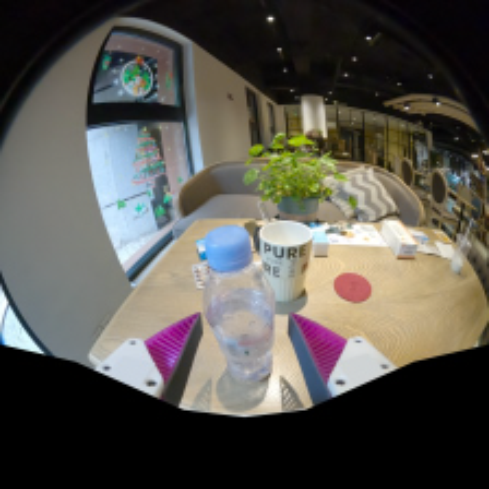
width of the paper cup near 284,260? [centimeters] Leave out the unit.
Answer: 7.6
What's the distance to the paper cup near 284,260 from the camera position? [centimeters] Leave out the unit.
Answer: 29.3
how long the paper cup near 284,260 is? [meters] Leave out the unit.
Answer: 0.152
